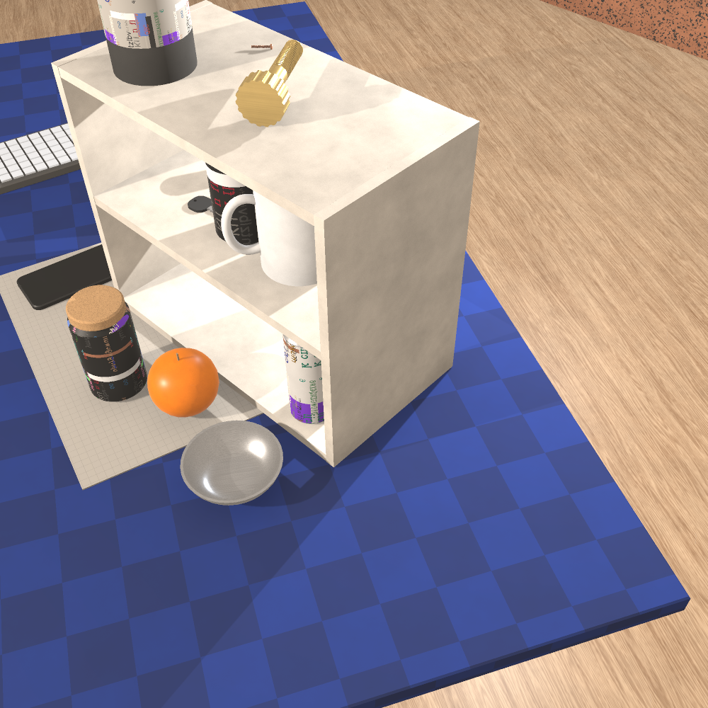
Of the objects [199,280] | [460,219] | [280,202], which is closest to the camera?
[280,202]

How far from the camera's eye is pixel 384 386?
0.940m

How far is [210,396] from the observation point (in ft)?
3.185

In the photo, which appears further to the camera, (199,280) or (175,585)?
(199,280)

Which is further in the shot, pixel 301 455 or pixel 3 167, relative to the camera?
pixel 3 167

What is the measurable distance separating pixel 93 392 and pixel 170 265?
0.236m

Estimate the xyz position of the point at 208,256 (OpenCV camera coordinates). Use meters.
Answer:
(-0.160, -0.107, 0.929)

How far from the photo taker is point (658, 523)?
1677 mm

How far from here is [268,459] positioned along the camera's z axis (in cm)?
94.2

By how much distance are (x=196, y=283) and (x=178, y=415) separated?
0.798ft

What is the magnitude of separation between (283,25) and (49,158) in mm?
621

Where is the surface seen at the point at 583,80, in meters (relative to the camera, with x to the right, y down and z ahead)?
(0.795, -0.950, 2.924)

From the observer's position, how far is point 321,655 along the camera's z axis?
79.6cm

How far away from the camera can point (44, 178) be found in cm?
134.1

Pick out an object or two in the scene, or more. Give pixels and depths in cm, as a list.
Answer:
- jar (106, 343): 94.1 cm
- bolt (269, 88): 77.3 cm

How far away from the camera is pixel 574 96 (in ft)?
9.339

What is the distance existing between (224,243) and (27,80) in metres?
0.873

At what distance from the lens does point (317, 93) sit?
33.40 inches
